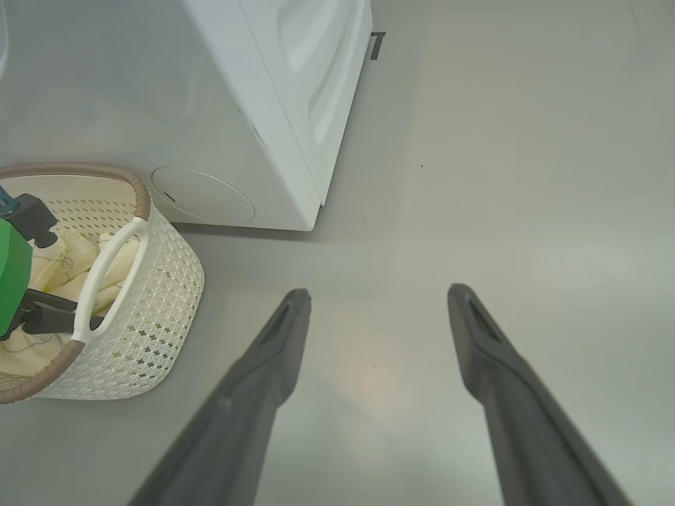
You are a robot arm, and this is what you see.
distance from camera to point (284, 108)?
0.326m.
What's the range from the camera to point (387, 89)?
0.553m.
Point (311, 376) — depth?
0.372m.
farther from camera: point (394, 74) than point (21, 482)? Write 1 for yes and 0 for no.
1
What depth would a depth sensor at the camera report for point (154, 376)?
0.386m.
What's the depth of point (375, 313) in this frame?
0.386m.
